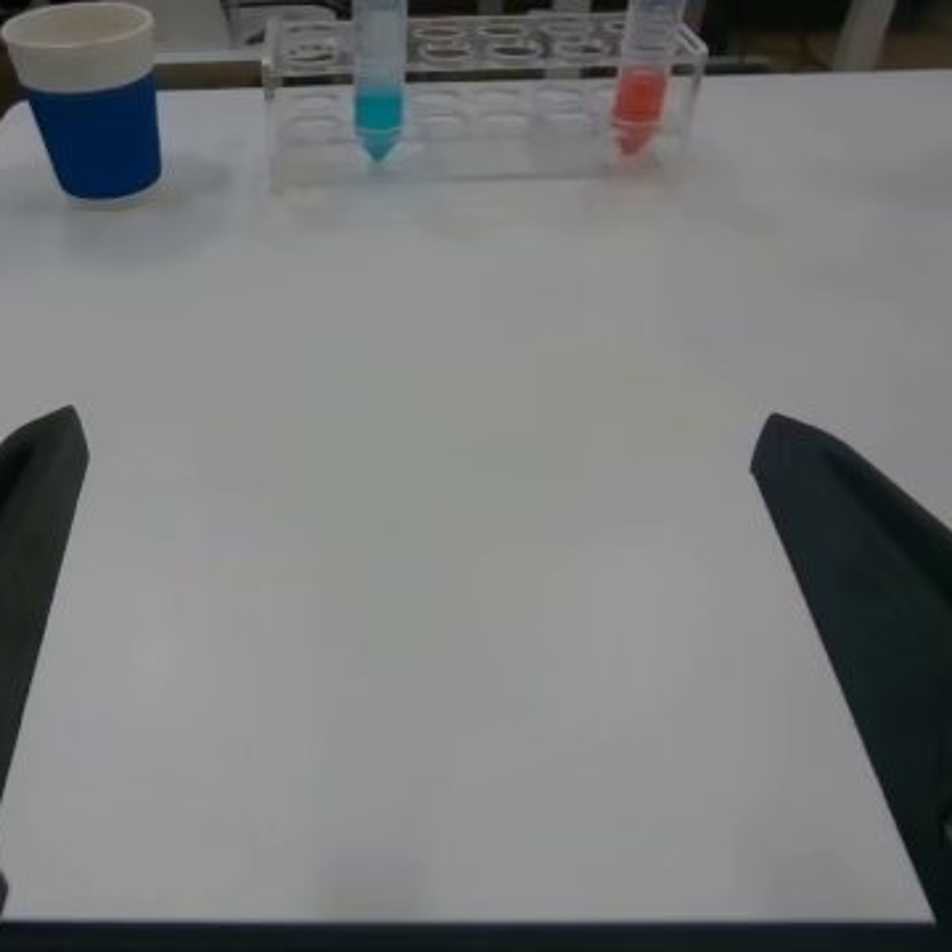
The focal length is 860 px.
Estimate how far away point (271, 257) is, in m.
0.440
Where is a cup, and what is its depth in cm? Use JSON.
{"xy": [93, 75], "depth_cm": 42.5}
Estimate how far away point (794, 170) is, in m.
0.503
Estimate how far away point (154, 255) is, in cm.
44.5
